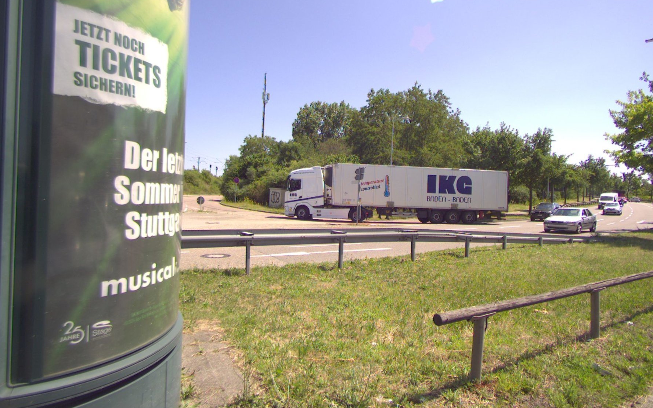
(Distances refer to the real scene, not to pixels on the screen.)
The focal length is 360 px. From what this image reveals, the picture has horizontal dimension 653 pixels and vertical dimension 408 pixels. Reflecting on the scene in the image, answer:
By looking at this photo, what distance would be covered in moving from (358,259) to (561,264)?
4.69 metres

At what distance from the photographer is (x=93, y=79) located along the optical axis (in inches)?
61.3

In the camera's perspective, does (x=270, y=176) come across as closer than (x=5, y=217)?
No

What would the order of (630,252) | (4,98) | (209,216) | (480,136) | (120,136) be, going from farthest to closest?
(480,136)
(209,216)
(630,252)
(120,136)
(4,98)

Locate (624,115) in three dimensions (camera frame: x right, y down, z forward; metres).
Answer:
(11.98, -3.41, 14.42)

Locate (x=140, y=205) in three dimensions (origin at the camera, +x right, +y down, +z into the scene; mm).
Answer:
(-938, 8, 1830)

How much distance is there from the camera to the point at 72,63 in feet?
4.86

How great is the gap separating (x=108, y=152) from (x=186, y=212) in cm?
2399

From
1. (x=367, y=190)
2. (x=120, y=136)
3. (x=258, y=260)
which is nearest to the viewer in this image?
(x=120, y=136)

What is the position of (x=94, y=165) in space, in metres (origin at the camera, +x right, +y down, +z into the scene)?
(-1.02, -0.16, 1.60)

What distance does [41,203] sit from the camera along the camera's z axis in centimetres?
143

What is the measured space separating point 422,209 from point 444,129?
1012 inches

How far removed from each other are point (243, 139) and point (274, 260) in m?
48.2

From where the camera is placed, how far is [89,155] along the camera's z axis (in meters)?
1.60

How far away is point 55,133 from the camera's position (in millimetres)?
1446

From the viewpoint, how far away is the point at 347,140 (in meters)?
48.6

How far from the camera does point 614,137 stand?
15.8 meters

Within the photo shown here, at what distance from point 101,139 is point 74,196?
0.26 m

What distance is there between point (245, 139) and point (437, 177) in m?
34.0

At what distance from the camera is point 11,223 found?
4.58ft

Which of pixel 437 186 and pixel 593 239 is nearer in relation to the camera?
pixel 593 239

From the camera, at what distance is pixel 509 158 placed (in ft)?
105

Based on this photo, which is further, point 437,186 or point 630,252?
point 437,186
